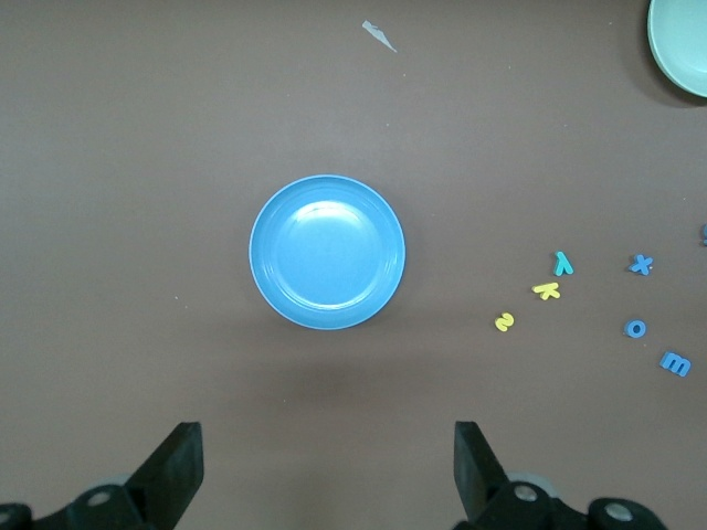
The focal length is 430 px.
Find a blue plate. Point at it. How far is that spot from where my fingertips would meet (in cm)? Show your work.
Where the fingertips would meet: pixel (330, 431), depth: about 16.4 cm
Blue plate: pixel (327, 243), depth: about 55.9 cm
Ahead = object depth - fingertip depth = 55.9 - 16.4 = 39.5 cm
Right of the fingertips: about -2.8 cm
Down from the fingertips: about -9.7 cm
Distance = sqrt(ahead^2 + right^2 + down^2) = sqrt(39.5^2 + (-2.8)^2 + (-9.7)^2) = 40.8 cm
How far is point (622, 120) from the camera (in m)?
0.555
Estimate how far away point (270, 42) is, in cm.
53.6
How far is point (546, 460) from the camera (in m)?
0.603
